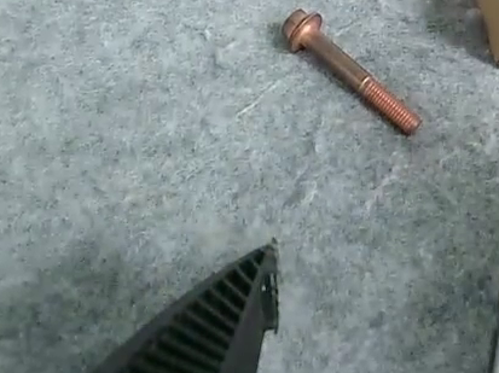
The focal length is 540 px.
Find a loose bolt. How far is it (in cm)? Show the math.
Location: (350, 73)
Edges: (289, 16), (406, 134)
Size in the image = sqrt((406 - 289)^2 + (134 - 16)^2) = 166 px
True size ≈ 7.6 cm
Distance = focal length * true size / size in the image = 540 * 7.6 / 166 = 24.7 cm
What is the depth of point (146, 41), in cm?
25.1
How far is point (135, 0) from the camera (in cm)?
26.4
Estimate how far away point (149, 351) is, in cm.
9.2
